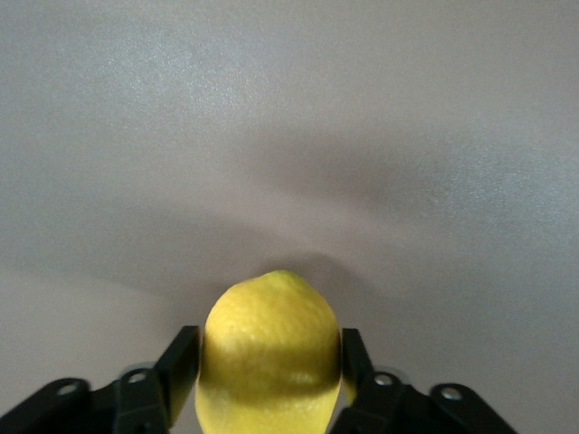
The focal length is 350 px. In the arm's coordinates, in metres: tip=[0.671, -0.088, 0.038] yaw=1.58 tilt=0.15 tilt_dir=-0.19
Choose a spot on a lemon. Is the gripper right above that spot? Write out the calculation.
Lemon: at (270, 374)
Where the gripper would land: (270, 353)
Gap right in the image ≈ 0.003 m
Gap up in the image ≈ 0.015 m (measured parallel to the ground, though from here the point appears below the landing spot)
Image right, in the arm's axes = (cos(yaw), sin(yaw)) = (cos(1.58), sin(1.58)) = (-0.009, 1.000)
Image up, in the arm's axes = (-sin(yaw), cos(yaw)) = (-1.000, -0.009)
Move = gap right * image right + gap up * image up = 0.003 * (-0.009, 1.000) + 0.015 * (-1.000, -0.009) = (-0.015, 0.003) m
Target = tip + move = (0.671, -0.088) + (-0.015, 0.003) = (0.656, -0.085) m
Distance to move = sqrt((-0.015)^2 + 0.003^2) = 0.015 m
Lined up (within 0.02 m)? 0.015 < 0.02, so yes
